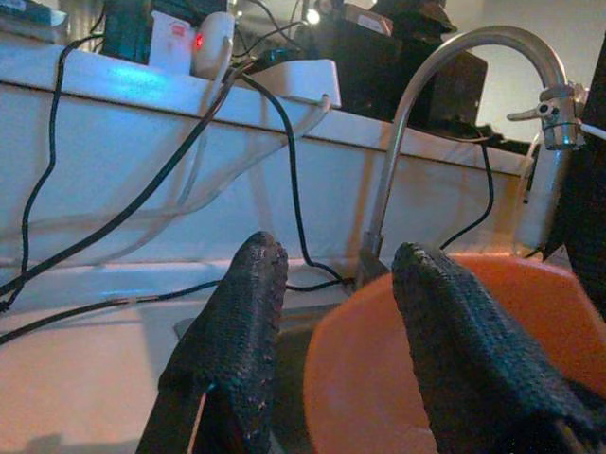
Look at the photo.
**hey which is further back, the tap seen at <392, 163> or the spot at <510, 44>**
tap seen at <392, 163>

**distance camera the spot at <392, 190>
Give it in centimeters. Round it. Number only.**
57

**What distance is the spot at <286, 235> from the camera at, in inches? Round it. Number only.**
20

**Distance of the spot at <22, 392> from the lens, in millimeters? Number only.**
264

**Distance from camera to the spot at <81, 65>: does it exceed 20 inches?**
No.

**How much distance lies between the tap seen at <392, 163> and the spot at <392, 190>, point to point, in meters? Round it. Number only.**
0.10

